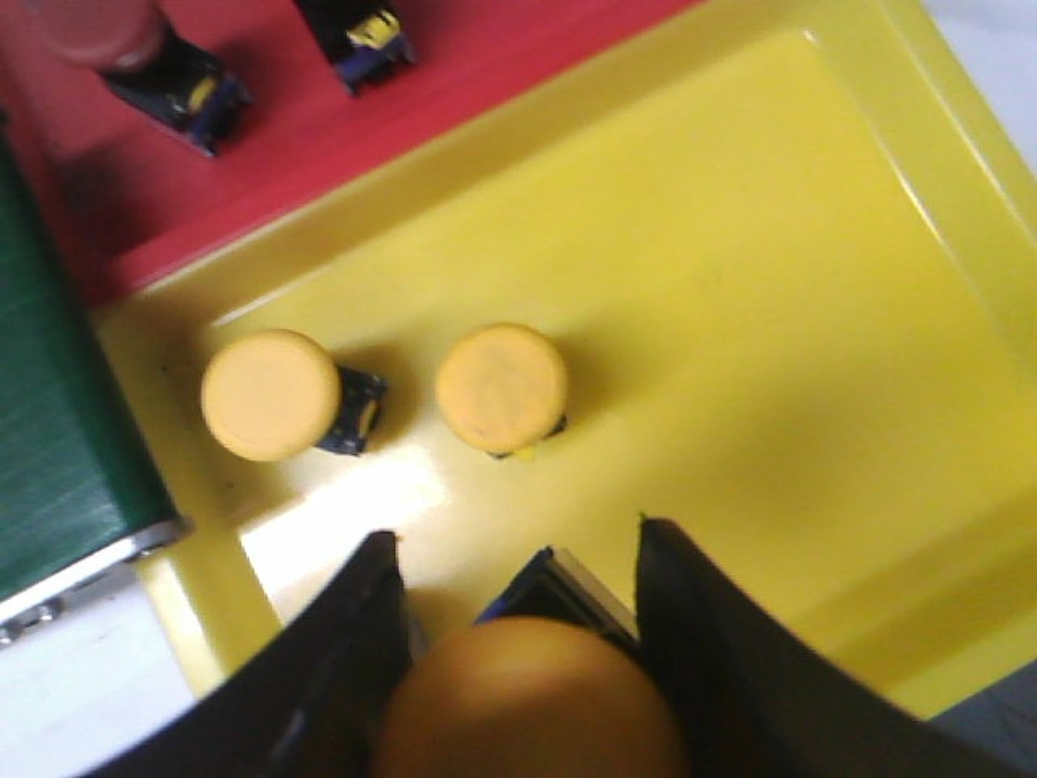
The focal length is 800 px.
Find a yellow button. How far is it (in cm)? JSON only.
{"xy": [271, 388], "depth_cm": 22.4}
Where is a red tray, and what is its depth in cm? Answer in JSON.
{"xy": [135, 203], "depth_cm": 30.5}
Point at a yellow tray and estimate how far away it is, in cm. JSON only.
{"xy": [762, 218], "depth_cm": 30.4}
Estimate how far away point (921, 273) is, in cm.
30.0
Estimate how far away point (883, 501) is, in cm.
29.0
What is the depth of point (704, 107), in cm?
31.0
